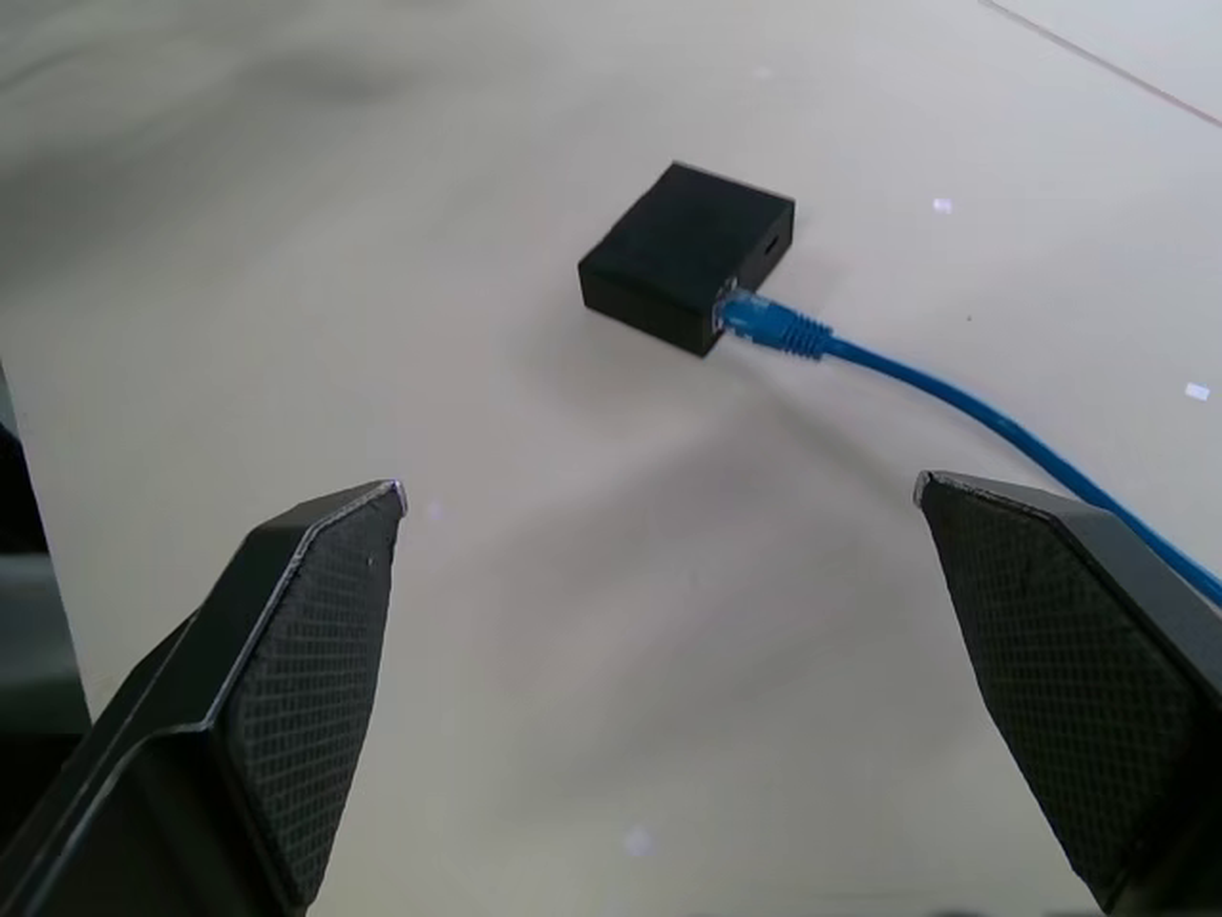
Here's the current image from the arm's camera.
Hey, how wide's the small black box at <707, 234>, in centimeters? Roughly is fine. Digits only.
5
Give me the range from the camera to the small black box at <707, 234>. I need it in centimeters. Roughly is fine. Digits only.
22
